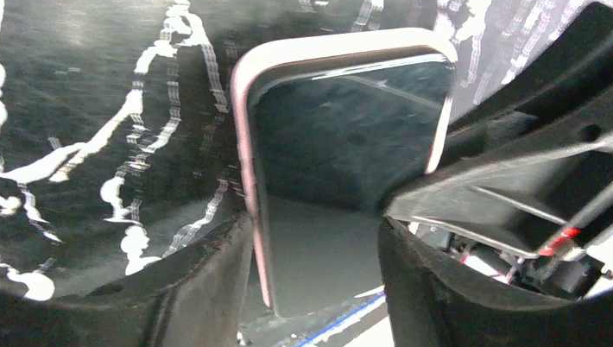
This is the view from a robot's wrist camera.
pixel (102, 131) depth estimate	11.7 centimetres.
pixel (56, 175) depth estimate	11.5 centimetres.
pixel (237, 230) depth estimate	13.3 centimetres.
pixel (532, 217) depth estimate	16.9 centimetres.
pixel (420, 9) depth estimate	18.5 centimetres.
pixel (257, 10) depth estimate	12.9 centimetres.
